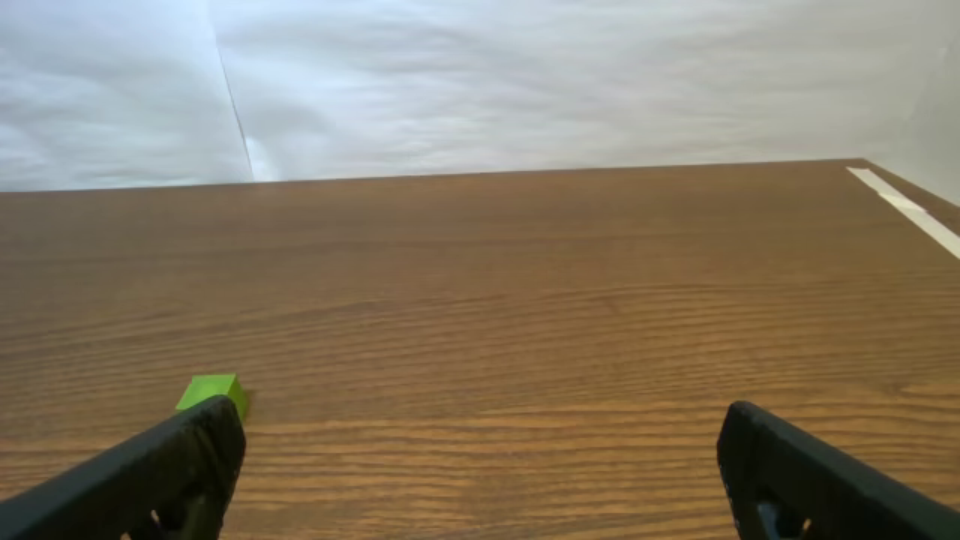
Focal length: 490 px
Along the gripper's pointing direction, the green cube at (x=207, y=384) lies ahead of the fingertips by 0.159m.
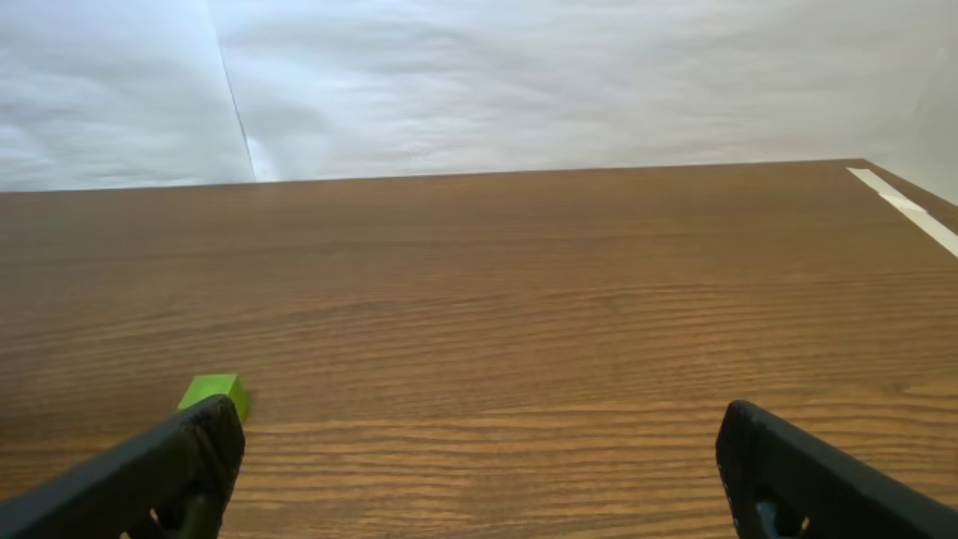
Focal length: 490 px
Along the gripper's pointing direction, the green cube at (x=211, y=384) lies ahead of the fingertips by 0.160m.
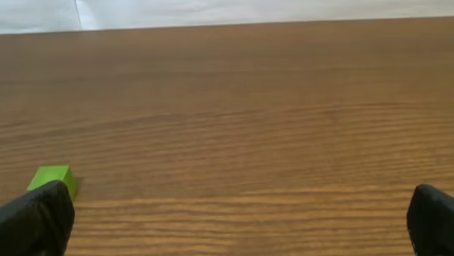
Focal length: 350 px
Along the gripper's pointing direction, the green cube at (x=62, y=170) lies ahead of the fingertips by 0.159m.
